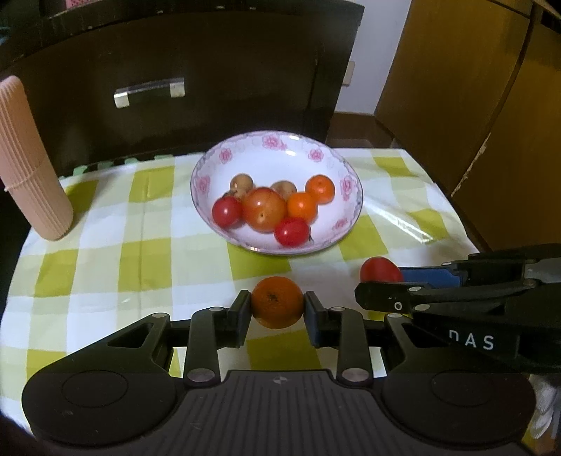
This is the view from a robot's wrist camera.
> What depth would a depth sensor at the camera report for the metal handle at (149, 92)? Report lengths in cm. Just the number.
25.5
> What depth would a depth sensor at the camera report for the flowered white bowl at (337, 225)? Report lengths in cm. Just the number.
26.6
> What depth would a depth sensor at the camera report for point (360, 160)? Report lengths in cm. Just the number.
36.0
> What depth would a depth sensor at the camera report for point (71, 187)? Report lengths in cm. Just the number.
27.5
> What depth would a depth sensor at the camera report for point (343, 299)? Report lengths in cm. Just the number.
23.8
